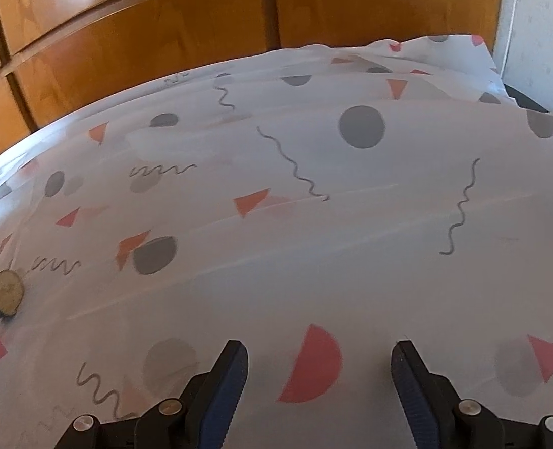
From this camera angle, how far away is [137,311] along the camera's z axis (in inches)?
6.02

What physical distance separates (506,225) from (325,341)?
13.5 centimetres

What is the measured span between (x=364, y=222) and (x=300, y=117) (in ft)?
0.298

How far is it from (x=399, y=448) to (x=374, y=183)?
155 millimetres

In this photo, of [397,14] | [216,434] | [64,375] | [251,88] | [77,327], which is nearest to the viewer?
[216,434]

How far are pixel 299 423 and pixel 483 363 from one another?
0.281 ft

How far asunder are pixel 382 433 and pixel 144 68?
1.500 ft

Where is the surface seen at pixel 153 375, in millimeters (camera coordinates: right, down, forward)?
(-61, 69, 126)

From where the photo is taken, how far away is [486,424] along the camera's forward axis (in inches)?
2.03

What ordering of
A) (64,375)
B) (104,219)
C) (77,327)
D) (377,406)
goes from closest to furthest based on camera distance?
(377,406), (64,375), (77,327), (104,219)

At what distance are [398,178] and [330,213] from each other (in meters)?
0.055

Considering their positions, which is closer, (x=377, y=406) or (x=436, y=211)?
(x=377, y=406)

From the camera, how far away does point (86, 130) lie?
0.897 ft

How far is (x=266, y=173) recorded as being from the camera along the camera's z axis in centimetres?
22.0

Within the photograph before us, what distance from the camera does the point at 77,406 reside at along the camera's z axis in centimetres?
11.6

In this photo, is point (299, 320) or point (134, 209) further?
point (134, 209)

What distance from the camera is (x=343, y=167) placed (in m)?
0.206

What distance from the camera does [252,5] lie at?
332mm

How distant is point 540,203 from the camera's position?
6.33 inches

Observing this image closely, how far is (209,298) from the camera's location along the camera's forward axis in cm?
15.2

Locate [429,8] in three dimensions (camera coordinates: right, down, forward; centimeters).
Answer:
(21.1, -33.9, 34.4)

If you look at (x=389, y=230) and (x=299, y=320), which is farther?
(x=389, y=230)

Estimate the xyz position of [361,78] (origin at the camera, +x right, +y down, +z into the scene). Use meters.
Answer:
(0.079, -0.149, 0.280)
